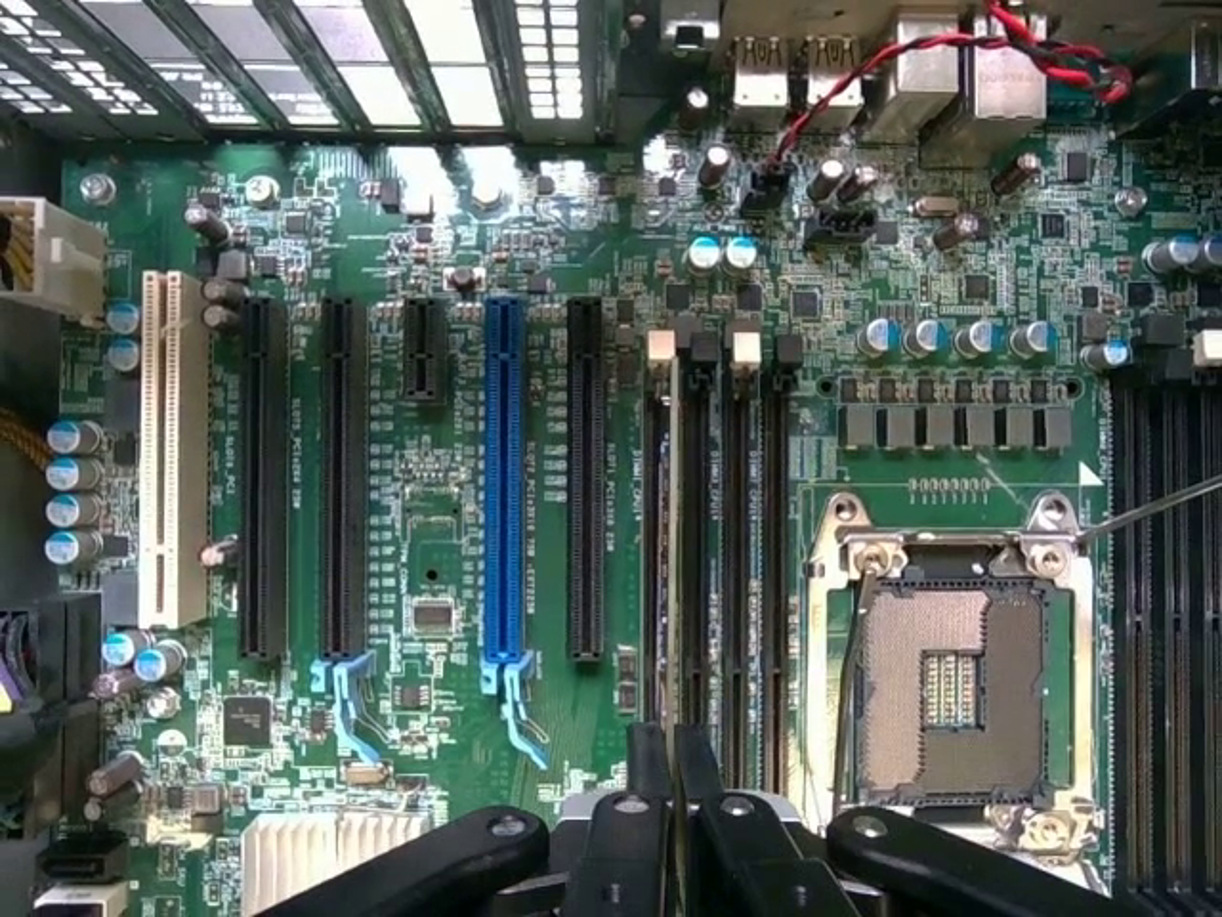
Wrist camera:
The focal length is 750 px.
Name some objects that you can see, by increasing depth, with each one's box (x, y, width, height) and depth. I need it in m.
1. silver heatsink: [241, 812, 191, 105]; 0.187 m
2. green motherboard: [61, 128, 1142, 789]; 0.193 m

